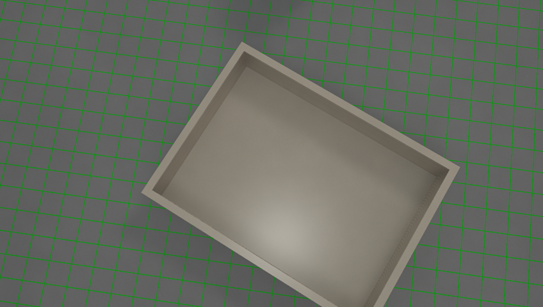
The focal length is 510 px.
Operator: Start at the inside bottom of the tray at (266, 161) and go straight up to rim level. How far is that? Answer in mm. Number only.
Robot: 27
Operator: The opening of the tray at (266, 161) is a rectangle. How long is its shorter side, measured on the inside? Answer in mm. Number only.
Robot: 103
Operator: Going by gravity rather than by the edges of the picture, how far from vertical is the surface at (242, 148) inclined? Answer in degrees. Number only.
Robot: 90
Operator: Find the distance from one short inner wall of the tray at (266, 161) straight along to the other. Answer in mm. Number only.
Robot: 145
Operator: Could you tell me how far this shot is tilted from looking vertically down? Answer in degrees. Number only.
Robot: 11
